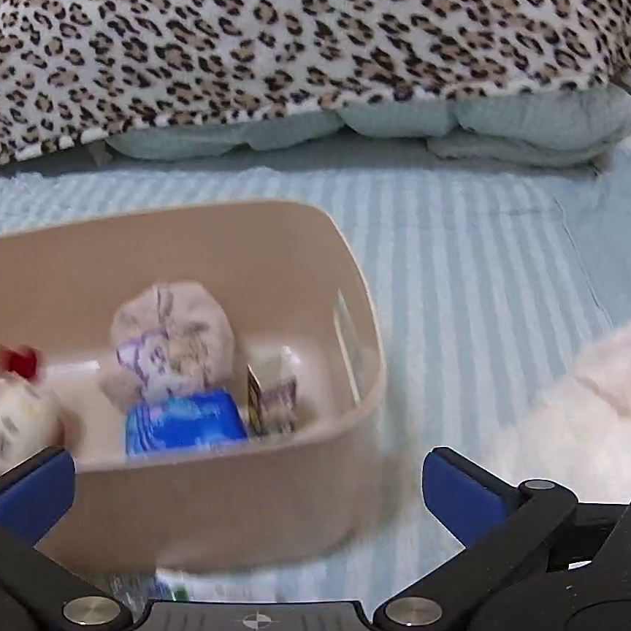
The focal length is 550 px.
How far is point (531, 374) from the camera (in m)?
0.350
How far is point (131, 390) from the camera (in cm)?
32.0
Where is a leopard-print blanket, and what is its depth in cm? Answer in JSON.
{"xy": [259, 10], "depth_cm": 50.6}
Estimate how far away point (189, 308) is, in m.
0.338
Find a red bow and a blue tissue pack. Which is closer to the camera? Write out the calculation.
Red bow: at (22, 363), depth ≈ 34.4 cm
Blue tissue pack: at (182, 431), depth ≈ 30.0 cm
Depths: 30.0 < 34.4
Closer to the camera: blue tissue pack
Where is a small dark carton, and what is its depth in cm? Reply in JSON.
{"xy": [274, 394], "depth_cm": 31.0}
